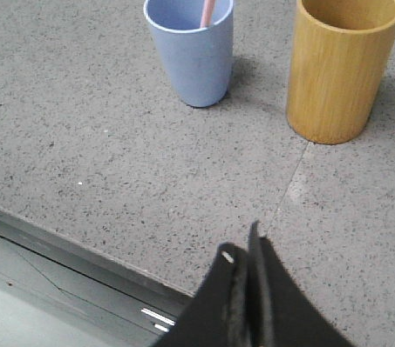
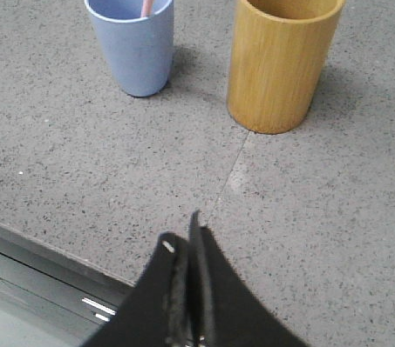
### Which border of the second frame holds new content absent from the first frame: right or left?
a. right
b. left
a

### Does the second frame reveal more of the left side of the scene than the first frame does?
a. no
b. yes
a

